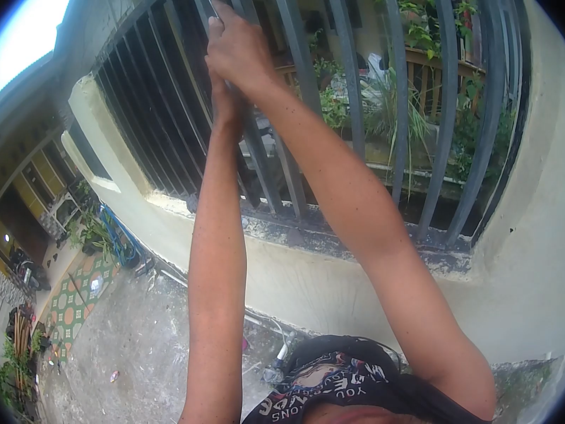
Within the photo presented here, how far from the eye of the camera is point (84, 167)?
1.561 metres

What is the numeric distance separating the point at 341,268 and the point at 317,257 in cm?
5.6

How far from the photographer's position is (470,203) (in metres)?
0.244

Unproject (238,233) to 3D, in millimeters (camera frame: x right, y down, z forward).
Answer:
(-61, 30, 296)

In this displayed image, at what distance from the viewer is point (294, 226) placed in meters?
0.501

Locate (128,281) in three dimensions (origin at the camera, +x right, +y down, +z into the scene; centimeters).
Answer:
(-211.1, 94.4, 231.4)

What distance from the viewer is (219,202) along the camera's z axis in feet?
0.927

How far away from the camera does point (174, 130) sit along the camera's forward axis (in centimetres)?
45.9

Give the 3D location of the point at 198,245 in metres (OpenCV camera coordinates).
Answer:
(-0.109, 0.044, 0.268)

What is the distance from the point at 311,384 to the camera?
11.49 inches

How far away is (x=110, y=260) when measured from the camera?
8.037 feet

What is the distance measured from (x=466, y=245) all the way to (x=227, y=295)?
0.448m

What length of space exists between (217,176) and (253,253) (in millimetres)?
333

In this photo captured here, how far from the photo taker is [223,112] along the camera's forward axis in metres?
0.283

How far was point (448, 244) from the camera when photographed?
0.323 meters
